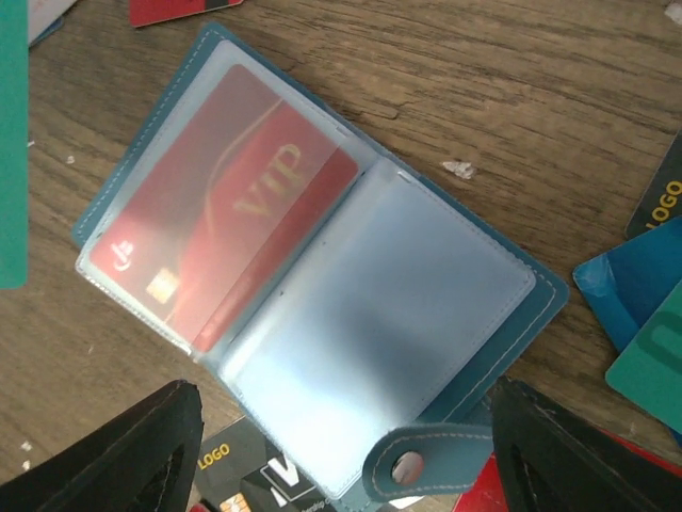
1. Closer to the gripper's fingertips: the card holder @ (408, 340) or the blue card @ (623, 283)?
card holder
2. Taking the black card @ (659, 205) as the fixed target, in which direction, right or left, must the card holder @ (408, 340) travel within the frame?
right
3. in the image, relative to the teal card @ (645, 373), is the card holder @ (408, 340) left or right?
left
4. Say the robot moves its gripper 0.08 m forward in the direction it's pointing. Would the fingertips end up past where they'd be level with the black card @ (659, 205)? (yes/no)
Yes
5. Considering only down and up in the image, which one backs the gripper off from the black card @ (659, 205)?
down
